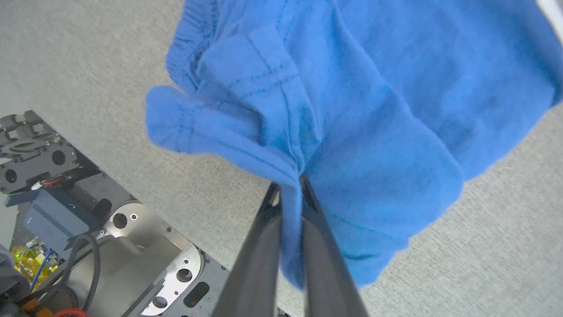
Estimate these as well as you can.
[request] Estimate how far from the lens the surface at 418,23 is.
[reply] around 109 millimetres
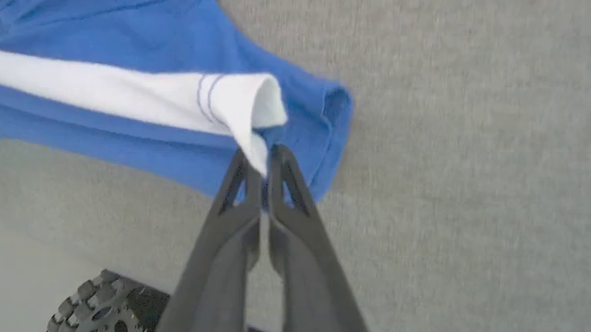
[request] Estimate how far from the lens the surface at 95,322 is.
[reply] around 480 millimetres
